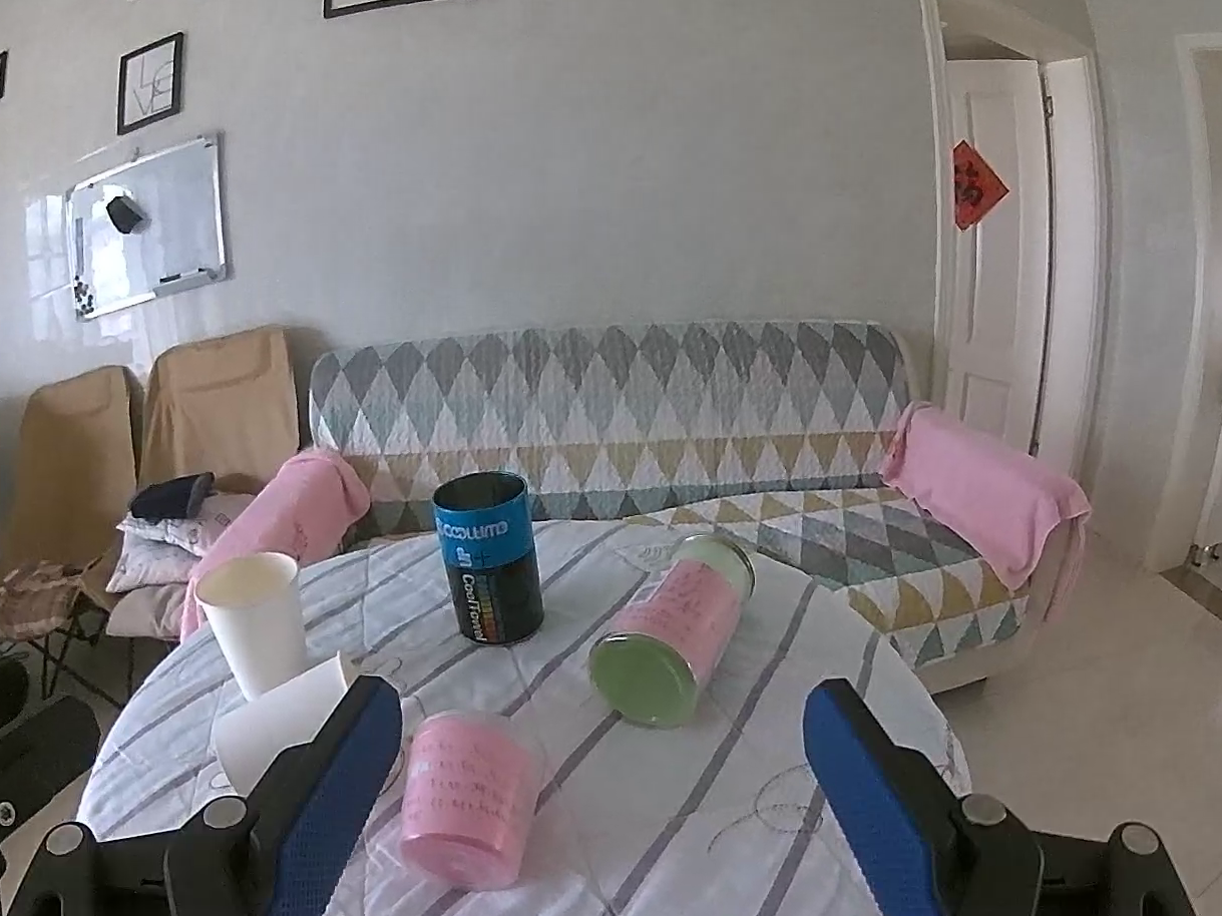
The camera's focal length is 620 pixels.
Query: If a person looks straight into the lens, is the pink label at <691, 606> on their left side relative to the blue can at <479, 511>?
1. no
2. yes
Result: 2. yes
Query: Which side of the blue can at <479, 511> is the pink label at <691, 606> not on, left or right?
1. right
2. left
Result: 2. left
